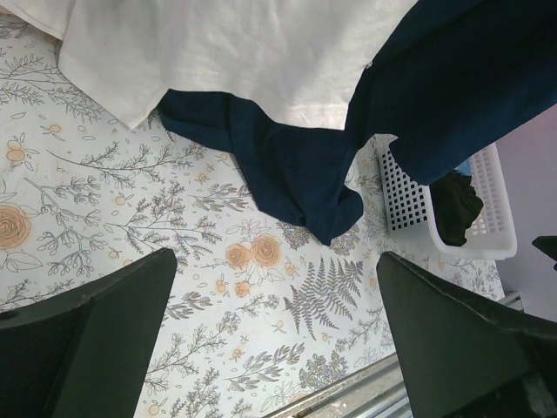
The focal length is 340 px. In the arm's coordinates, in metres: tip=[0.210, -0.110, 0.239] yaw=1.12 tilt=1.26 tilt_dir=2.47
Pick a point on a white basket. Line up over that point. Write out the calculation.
White basket: at (411, 218)
Going straight down, the gripper lands at: (144, 293)
Gap right in the image ≈ 0.358 m
Gap up in the image ≈ 0.122 m
Image right, in the arm's axes = (cos(yaw), sin(yaw)) = (cos(1.12), sin(1.12)) = (0.436, 0.900)
Image up, in the arm's axes = (-sin(yaw), cos(yaw)) = (-0.900, 0.436)
Move = gap right × image right + gap up × image up = 0.358 × (0.436, 0.900) + 0.122 × (-0.900, 0.436) = (0.046, 0.375) m
Target = tip + move = (0.210, -0.110) + (0.046, 0.375) = (0.256, 0.265) m
Distance to move = √(0.046² + 0.375²) = 0.378 m
Lined up already (within 0.02 m)? 0.378 ≥ 0.02, so no
